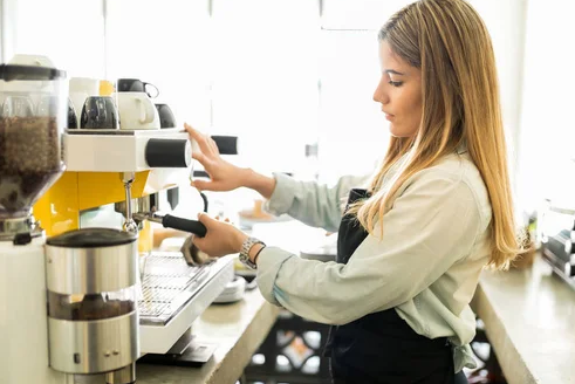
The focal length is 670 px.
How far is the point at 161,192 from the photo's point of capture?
155 centimetres

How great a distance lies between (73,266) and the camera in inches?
33.6

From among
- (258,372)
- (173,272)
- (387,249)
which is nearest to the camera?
(387,249)

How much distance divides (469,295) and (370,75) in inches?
123

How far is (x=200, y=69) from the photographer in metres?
4.46

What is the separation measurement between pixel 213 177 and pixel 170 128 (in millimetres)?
165

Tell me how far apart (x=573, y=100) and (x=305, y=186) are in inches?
65.3

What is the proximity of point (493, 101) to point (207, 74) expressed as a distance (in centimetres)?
343

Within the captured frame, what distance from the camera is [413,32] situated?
47.3 inches

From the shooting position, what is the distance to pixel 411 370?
127 centimetres

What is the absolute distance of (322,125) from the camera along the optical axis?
430cm

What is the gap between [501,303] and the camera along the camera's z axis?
192 cm

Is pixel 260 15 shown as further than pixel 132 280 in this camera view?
Yes

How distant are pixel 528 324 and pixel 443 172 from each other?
2.58 feet

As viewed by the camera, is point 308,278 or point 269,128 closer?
point 308,278

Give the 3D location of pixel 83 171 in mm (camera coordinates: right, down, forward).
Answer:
(-387, -39, 1274)

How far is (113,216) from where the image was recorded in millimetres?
1443

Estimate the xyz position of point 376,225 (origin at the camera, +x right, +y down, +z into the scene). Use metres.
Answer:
(0.15, 0.06, 1.15)

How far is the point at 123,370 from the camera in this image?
98 cm

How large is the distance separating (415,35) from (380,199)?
304mm

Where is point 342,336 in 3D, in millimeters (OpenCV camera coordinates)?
(112, 294, 1349)

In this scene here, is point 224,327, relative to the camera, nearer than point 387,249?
No

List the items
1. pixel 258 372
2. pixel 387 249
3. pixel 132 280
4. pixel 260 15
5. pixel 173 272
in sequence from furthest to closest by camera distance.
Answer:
pixel 260 15 > pixel 258 372 > pixel 173 272 > pixel 387 249 > pixel 132 280
